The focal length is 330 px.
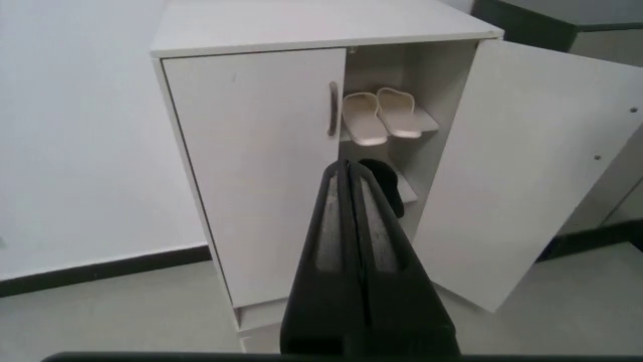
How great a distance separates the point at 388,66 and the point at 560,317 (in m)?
0.880

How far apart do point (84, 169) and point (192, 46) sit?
1.783 ft

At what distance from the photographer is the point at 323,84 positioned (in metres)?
0.455

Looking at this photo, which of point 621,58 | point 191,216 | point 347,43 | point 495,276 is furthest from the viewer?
point 191,216

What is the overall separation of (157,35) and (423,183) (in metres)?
0.584

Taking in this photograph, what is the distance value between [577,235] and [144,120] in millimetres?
1319

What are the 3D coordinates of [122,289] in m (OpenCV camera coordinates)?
(-0.577, 0.304, 0.949)

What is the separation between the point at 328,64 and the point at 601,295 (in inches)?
45.41

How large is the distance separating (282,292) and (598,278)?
1027mm

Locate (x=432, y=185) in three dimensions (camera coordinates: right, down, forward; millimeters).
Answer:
(233, 1, 676)

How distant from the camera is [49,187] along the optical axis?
2.449 feet

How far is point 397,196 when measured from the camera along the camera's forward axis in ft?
2.492

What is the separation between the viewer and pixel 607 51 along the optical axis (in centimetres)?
55.6

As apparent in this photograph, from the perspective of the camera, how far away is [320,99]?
1.534 feet

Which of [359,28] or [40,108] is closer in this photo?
[359,28]

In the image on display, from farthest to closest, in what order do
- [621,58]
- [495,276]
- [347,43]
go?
[495,276], [621,58], [347,43]

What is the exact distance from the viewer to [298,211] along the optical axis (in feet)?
2.000

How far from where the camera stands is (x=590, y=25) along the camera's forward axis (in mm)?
518

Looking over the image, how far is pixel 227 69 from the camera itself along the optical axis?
15.88 inches

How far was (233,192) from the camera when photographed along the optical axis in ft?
1.752

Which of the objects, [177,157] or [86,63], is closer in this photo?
[86,63]

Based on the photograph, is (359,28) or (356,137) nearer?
(359,28)

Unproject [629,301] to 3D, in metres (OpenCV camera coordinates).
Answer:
(0.958, 0.359, 1.002)
